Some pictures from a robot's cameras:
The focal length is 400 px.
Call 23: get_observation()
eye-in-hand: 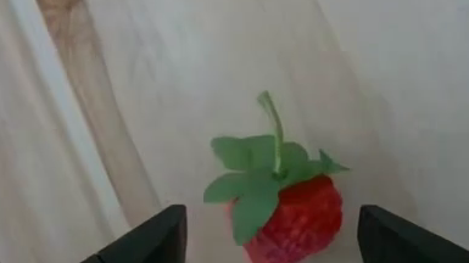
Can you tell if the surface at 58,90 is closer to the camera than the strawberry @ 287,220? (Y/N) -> N
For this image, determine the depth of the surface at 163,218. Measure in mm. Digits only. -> 94
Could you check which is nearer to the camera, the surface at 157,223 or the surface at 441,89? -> surface at 157,223
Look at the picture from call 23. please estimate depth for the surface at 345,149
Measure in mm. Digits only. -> 126
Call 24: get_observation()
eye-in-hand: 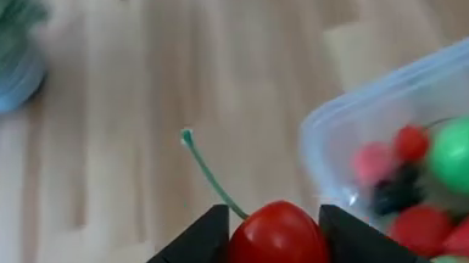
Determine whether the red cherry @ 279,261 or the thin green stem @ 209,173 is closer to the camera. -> red cherry
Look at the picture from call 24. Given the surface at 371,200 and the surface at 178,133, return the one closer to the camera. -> surface at 371,200
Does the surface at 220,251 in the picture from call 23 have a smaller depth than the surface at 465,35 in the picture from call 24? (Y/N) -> Y
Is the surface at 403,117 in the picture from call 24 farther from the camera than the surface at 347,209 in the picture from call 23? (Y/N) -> Y
